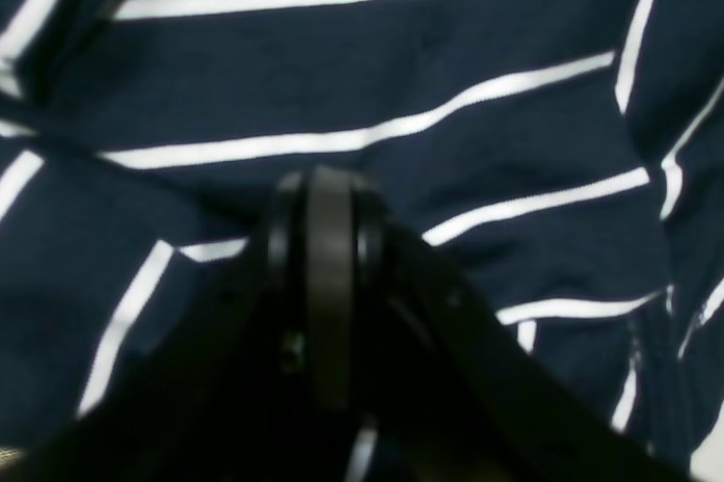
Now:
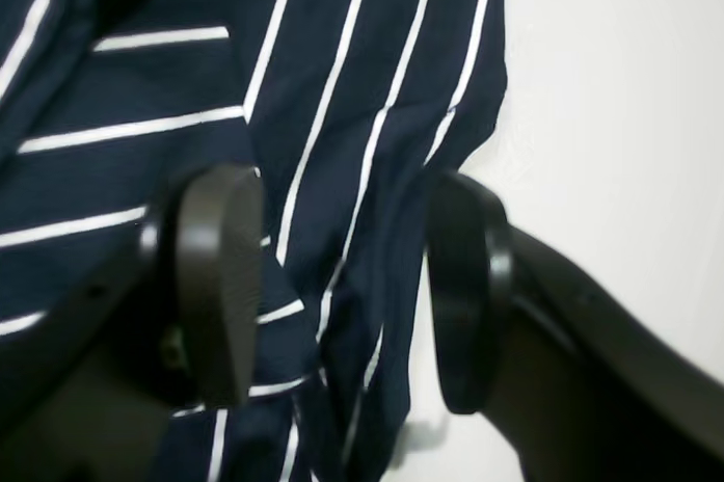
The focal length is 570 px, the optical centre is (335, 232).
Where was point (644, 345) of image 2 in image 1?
on the gripper
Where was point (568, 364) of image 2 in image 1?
on the gripper
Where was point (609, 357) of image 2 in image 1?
on the gripper
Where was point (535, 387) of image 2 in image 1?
on the gripper
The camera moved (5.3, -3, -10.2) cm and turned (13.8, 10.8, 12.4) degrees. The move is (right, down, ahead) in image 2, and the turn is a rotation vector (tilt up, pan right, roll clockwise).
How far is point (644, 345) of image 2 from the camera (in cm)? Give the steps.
Match in image 1: it moves with the camera, so can't triangulate
Depth by eye: about 6.8 cm
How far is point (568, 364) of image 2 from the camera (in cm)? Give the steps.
Match in image 1: it moves with the camera, so can't triangulate
Depth by eye: about 7.2 cm
